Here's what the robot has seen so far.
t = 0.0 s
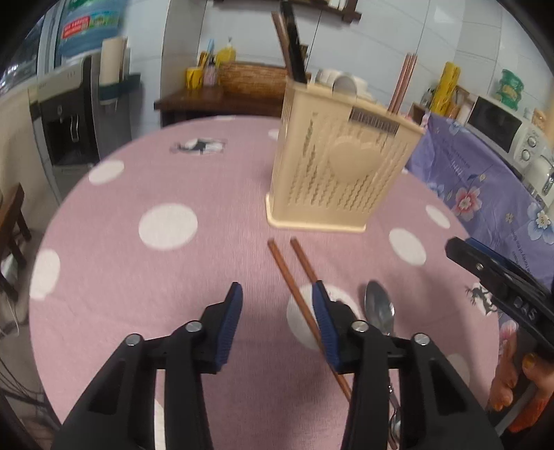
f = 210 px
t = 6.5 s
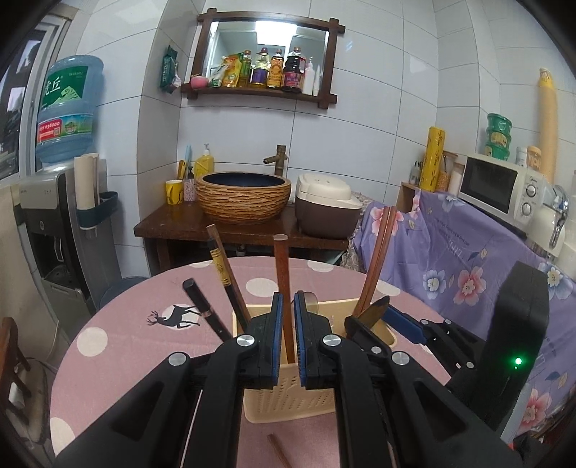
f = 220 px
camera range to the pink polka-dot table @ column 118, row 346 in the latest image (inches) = 9.9
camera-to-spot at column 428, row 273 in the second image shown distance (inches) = 33.5
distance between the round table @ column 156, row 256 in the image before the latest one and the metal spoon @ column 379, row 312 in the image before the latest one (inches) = 8.7
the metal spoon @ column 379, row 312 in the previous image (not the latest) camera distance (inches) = 6.8
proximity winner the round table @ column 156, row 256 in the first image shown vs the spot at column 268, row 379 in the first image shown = spot at column 268, row 379 in the first image shown
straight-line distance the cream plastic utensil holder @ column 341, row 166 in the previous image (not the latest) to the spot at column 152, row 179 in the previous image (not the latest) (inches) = 10.0
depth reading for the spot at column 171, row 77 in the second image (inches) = 23.7
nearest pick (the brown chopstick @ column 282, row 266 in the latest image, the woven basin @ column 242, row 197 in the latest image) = brown chopstick
